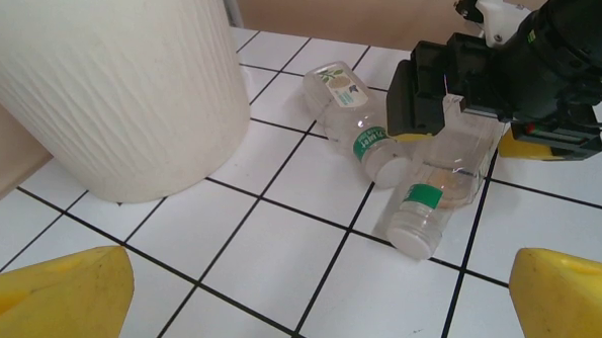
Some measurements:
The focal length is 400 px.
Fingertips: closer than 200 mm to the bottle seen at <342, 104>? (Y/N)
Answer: N.
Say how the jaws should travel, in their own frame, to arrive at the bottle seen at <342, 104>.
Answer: 25 mm to the right; 93 mm down; 303 mm forward.
